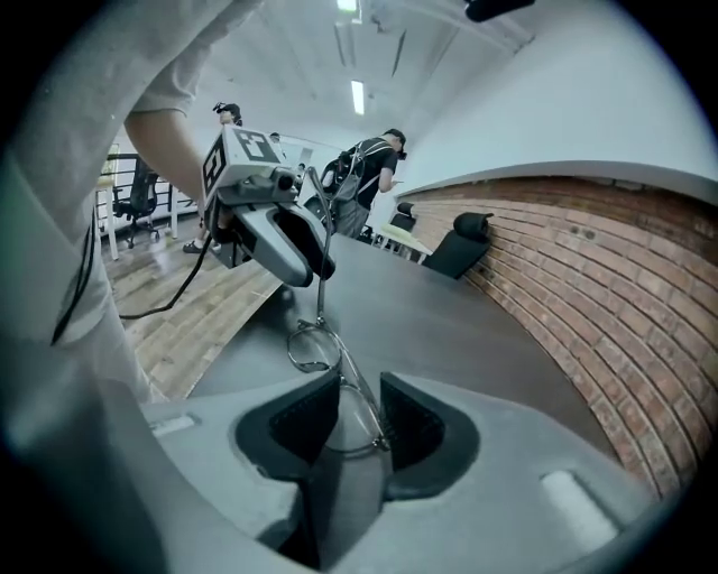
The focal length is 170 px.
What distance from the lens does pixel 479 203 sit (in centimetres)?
101.4

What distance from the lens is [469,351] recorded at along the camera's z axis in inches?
10.15

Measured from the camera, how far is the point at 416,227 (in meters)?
2.196

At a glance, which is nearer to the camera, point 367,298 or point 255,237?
point 255,237

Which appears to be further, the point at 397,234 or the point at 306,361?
the point at 397,234

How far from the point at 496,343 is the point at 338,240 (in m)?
0.571

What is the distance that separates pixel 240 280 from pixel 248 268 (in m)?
0.254

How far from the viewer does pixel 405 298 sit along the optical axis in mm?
356

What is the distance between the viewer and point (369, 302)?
0.954 feet

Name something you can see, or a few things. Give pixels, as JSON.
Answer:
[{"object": "brick wall", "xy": [585, 292]}]

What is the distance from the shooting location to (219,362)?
0.371 ft

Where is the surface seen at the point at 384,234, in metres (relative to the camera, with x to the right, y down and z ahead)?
(0.197, -0.447, 1.360)

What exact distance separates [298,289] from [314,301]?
34mm

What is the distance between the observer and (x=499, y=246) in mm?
768

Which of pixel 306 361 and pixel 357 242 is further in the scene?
pixel 357 242

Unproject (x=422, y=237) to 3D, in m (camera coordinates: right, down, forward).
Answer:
(0.738, -0.615, 1.905)

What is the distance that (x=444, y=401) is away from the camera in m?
0.063

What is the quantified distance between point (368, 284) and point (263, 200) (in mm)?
250
